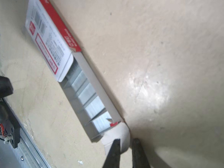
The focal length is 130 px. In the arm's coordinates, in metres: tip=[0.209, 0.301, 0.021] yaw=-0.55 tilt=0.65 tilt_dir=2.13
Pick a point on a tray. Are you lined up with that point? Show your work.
Tray: pixel (99, 88)
Spot straight below the gripper: (127, 146)
Offset right in the picture ~ -0.026 m
Offset up in the picture ~ 0.037 m
Picture right, in the arm's axes = (cos(yaw), sin(yaw)) = (cos(-0.55), sin(-0.55)) = (0.853, -0.523)
Picture up, in the arm's axes = (-sin(yaw), cos(yaw)) = (0.523, 0.853)
Move = offset right * picture right + offset up * picture up = -0.026 * (0.853, -0.523) + 0.037 * (0.523, 0.853) = (-0.003, 0.045) m
New position = tip + move = (0.209, 0.301) + (-0.003, 0.045) = (0.206, 0.346) m
Distance to move = sqrt((-0.003)**2 + 0.045**2) = 0.045 m
Lined up (within 0.02 m)? 0.045 >= 0.02, so no
